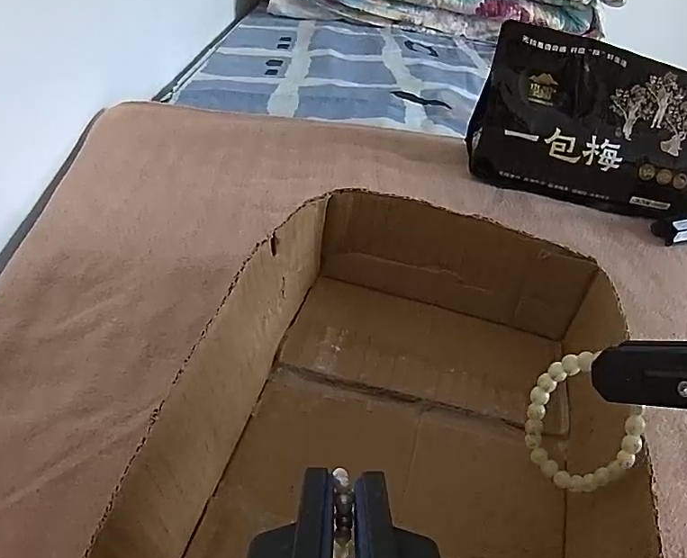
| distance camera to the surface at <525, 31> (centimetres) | 41 |
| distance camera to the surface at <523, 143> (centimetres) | 46 |
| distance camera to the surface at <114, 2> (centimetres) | 47 |
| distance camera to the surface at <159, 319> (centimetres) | 30 |
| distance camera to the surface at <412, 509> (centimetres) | 22 |
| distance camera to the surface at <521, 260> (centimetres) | 30 |
